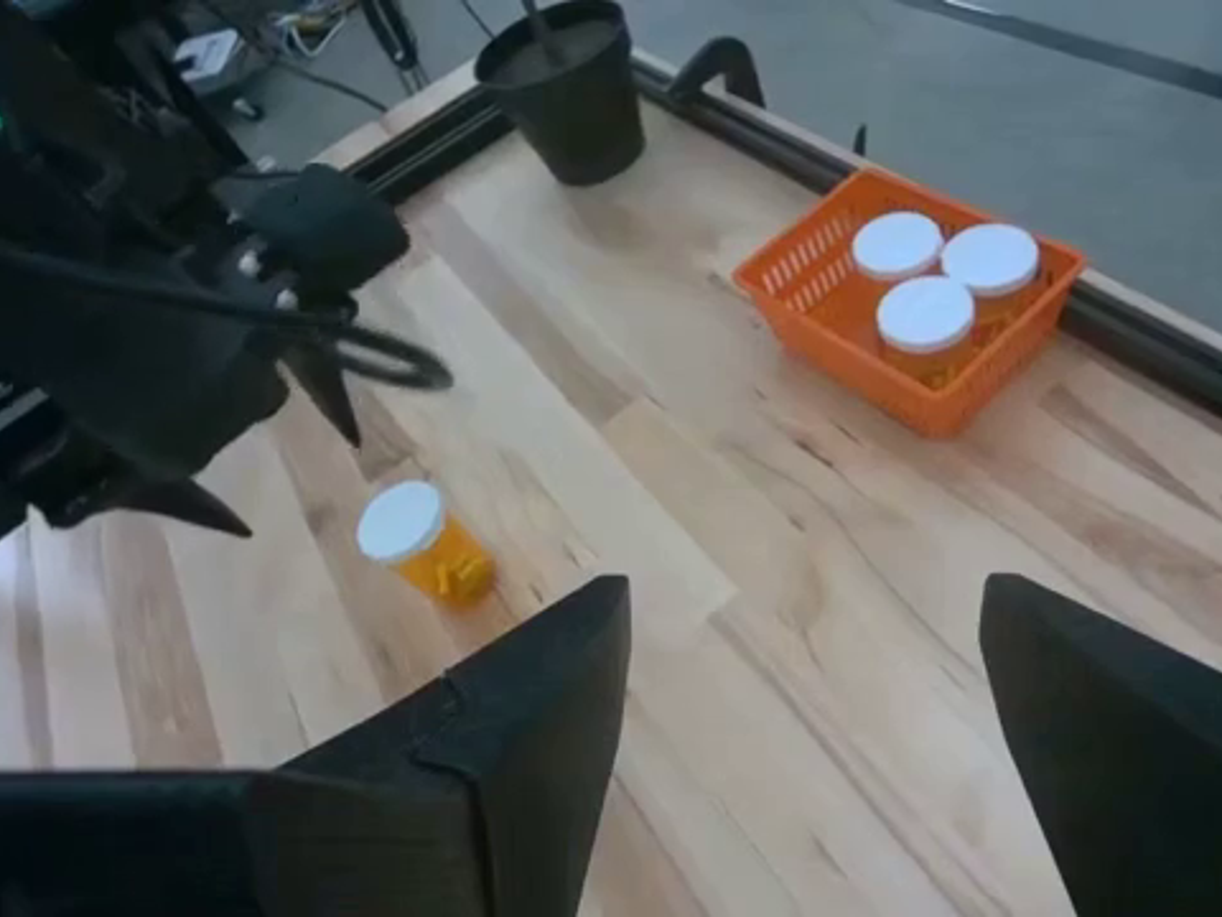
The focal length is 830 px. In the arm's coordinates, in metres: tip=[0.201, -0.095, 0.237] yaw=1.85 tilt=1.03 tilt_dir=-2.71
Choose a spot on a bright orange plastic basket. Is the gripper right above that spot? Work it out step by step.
Bright orange plastic basket: pixel (808, 289)
Where the gripper would land: below the image
Error right in the image ≈ -0.020 m
Error up in the image ≈ 0.329 m
Image right, in the arm's axes = (cos(yaw), sin(yaw)) = (cos(1.85), sin(1.85)) = (-0.276, 0.961)
Image up, in the arm's axes = (-sin(yaw), cos(yaw)) = (-0.961, -0.276)
Move = error right * image right + error up * image up = -0.020 * (-0.276, 0.961) + 0.329 * (-0.961, -0.276) = (-0.311, -0.110) m
Goal = tip + move = (0.201, -0.095) + (-0.311, -0.110) = (-0.110, -0.205) m
Distance to move = sqrt((-0.311)^2 + (-0.110)^2) = 0.330 m
Lined up (within 0.02 m)? 0.330 >= 0.02, so no
